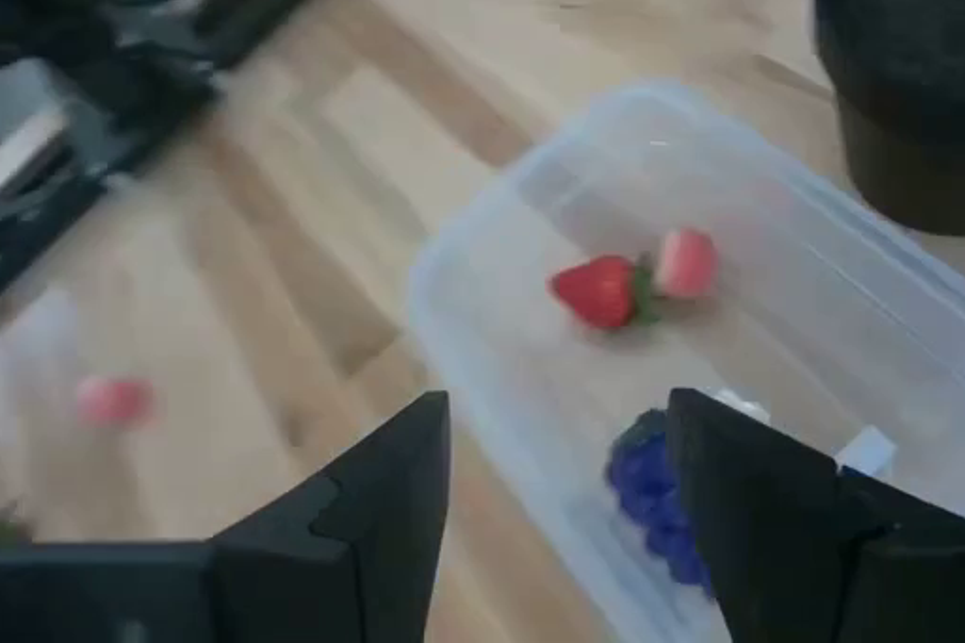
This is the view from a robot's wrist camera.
Can the hand, opened 2 centimetres, get around the small red strawberry seen at x=602, y=287?
Answer: no
